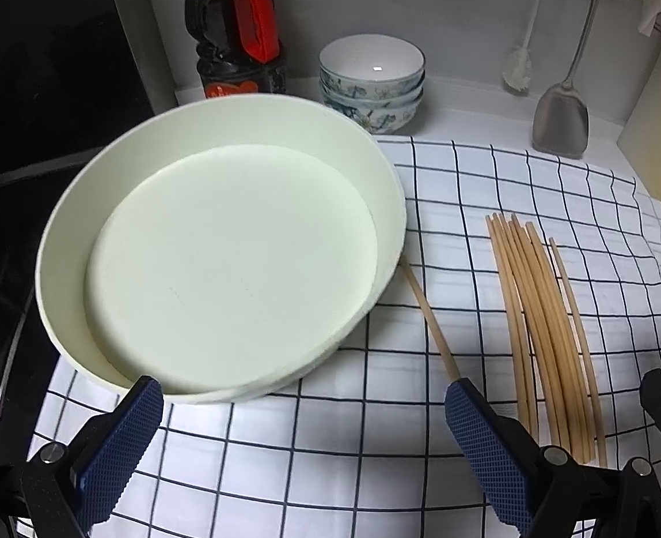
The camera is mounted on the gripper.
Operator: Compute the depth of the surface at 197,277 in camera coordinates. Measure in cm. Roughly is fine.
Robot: 26cm, roughly.
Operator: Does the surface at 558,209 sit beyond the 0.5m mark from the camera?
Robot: no
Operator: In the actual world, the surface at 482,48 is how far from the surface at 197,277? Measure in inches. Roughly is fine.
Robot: I get 17in.
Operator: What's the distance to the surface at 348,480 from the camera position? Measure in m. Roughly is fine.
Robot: I'd estimate 0.20m.
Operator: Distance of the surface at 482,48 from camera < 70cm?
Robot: yes
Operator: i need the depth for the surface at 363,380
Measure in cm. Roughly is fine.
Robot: Estimated at 25cm.
